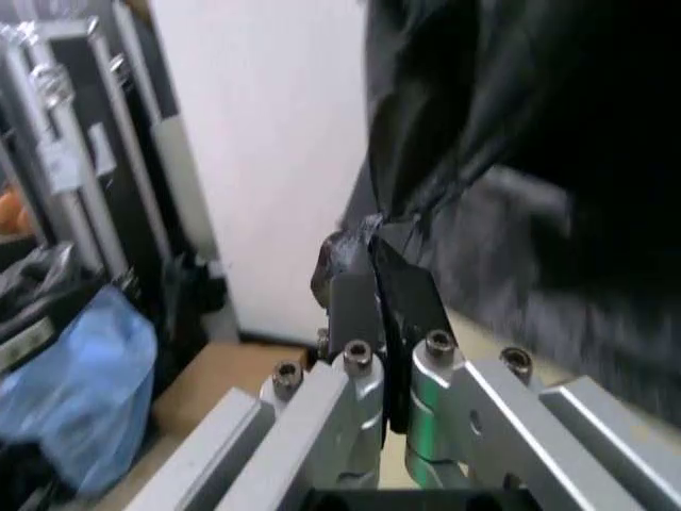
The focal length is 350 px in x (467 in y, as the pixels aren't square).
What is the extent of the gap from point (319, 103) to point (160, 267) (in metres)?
0.876

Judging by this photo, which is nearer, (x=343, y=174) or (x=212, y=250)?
(x=343, y=174)

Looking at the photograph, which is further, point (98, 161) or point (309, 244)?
point (98, 161)

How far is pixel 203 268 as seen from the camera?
4.168 ft

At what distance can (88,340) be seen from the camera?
648mm

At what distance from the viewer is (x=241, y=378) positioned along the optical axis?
74.2 centimetres

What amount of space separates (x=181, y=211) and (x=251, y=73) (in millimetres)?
752

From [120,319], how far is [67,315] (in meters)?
0.118

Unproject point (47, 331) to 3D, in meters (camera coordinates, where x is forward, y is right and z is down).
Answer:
(0.676, -0.573, 0.110)

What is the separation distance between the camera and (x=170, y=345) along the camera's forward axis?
2.929 feet

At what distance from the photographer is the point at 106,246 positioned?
1.042 metres

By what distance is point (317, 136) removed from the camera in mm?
595

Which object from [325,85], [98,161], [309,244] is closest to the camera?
[325,85]

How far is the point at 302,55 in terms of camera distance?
0.554 meters

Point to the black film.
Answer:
(511, 160)

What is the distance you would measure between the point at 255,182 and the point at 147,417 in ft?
1.443

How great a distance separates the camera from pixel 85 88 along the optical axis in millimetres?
965

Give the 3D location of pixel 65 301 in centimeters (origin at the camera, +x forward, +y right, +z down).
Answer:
(70.7, -56.1, 6.9)
